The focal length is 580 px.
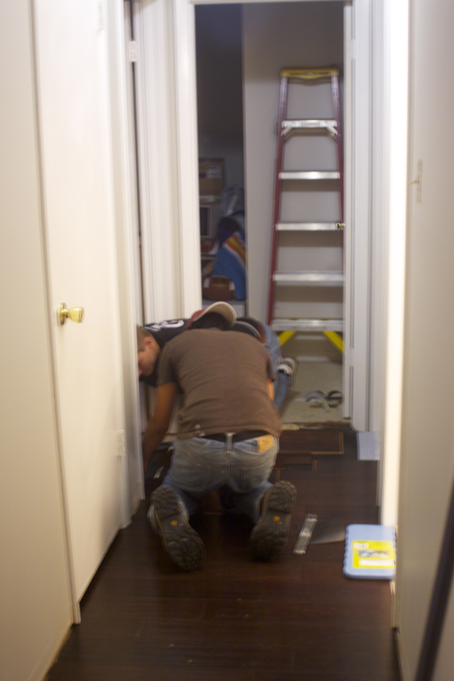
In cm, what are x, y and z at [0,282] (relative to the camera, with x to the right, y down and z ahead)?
(-47, -12, 120)

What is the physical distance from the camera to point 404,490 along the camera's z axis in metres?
1.45

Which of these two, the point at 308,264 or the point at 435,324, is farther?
the point at 308,264

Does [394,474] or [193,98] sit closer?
[394,474]

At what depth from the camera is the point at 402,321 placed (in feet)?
5.39

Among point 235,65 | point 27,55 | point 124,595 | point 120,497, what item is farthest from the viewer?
point 235,65

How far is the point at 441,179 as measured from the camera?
1042 millimetres

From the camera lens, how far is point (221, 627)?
1565mm

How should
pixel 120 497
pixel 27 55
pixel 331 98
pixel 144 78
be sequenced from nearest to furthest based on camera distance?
pixel 27 55 → pixel 120 497 → pixel 144 78 → pixel 331 98

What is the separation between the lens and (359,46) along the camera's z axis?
271 centimetres

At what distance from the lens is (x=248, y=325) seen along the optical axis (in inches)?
105

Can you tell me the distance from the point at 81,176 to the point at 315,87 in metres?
2.31

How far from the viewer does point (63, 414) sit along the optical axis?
154 centimetres

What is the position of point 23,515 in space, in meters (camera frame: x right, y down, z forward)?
(-0.46, 0.39, 1.30)

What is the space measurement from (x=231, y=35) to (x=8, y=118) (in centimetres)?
394

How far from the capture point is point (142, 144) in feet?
8.28

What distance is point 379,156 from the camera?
2490mm

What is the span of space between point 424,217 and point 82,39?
3.85 ft

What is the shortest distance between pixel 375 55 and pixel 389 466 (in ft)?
6.04

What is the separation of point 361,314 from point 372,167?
0.71 metres

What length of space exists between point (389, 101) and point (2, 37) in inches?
50.4

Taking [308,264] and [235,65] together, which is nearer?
[308,264]

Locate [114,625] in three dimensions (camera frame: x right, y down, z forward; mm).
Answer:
(-311, 786, 1598)
